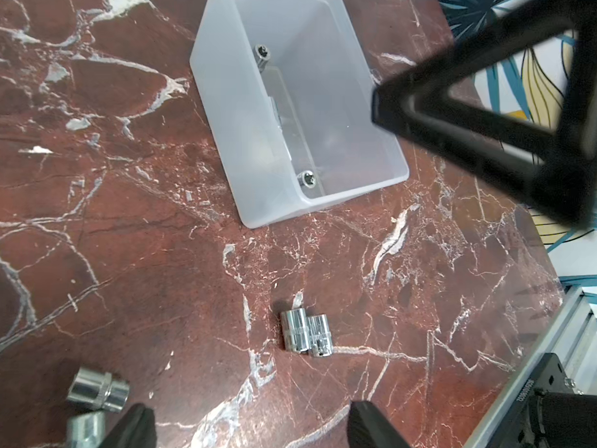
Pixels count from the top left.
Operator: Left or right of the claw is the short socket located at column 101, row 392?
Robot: Left.
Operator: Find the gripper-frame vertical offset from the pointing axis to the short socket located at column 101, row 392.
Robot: 1.7 in down.
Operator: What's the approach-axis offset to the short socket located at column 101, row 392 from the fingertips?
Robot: 1.6 in.
